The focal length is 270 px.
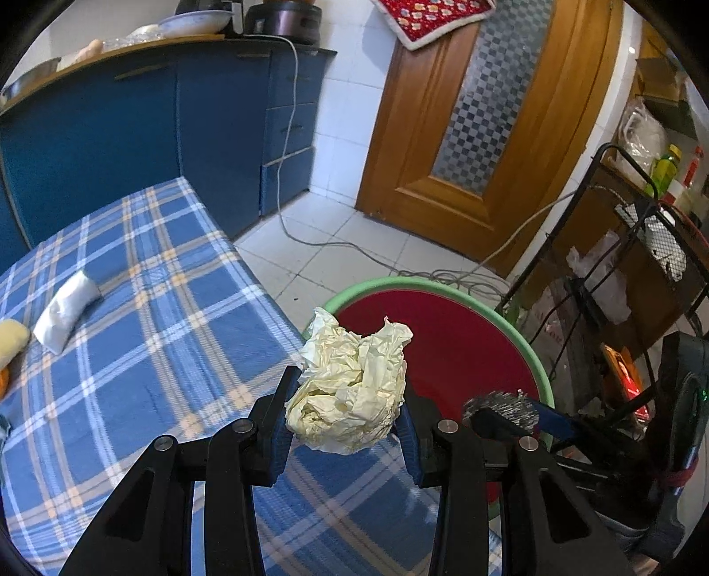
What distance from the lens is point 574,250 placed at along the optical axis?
401 mm

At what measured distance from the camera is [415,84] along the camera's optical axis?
787mm

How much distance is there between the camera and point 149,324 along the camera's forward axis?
16.4 cm

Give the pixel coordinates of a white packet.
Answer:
(67, 310)

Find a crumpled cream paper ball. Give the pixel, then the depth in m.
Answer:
[355,377], 0.102 m

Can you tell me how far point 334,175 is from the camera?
129.4 cm

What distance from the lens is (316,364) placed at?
10.3cm

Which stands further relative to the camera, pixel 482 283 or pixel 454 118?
pixel 482 283

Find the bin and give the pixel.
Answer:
(443, 284)

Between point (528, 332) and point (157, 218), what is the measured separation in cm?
68.7

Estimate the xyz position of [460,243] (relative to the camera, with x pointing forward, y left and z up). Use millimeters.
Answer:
(1220, -541, 287)

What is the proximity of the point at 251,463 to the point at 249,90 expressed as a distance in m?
0.970

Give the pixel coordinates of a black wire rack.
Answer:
[621,222]

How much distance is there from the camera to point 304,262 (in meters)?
1.050

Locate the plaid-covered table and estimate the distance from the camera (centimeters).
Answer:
(155, 310), 17.2 centimeters

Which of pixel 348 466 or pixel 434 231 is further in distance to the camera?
pixel 434 231

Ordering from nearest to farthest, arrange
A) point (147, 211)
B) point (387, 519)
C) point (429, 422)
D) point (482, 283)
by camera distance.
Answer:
point (429, 422), point (387, 519), point (147, 211), point (482, 283)

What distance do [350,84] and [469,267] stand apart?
1037 millimetres

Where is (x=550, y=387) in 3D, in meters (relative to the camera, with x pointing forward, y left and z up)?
(0.206, -0.200, -0.084)

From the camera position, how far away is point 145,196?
0.268 meters

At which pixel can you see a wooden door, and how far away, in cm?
(465, 133), 87.6 cm

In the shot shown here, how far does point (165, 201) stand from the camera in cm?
26.5

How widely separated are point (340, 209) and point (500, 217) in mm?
789
